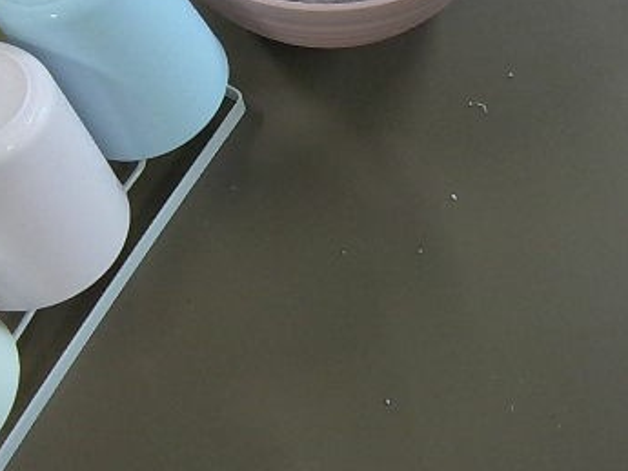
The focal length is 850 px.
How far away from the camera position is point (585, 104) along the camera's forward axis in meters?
0.444

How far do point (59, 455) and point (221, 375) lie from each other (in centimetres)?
8.0

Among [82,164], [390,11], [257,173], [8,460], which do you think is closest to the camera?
[82,164]

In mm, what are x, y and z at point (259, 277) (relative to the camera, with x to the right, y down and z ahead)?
(-27, 21, 423)

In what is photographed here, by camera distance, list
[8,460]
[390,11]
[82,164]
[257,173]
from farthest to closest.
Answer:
[257,173] > [8,460] > [390,11] > [82,164]

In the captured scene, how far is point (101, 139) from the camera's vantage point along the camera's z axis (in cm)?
34.2

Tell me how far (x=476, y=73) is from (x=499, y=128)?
3.4 cm

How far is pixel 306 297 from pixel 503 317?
9.7 centimetres

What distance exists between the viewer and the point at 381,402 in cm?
40.1

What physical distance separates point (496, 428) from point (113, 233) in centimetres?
19.6

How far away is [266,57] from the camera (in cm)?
46.1

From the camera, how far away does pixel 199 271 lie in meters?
0.425

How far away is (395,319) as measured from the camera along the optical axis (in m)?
0.413

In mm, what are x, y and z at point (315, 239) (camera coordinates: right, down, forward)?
(1, 2, 428)

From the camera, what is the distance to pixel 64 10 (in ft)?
0.955

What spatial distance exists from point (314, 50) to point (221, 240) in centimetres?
11.8

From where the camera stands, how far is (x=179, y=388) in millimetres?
408

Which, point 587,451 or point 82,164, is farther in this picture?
point 587,451

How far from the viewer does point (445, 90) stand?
450 mm

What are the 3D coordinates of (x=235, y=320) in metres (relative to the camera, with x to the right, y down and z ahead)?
(-0.038, 0.041, 0.417)

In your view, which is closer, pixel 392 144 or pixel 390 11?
pixel 390 11

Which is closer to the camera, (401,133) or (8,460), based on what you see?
(8,460)

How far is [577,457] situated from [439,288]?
0.336 feet
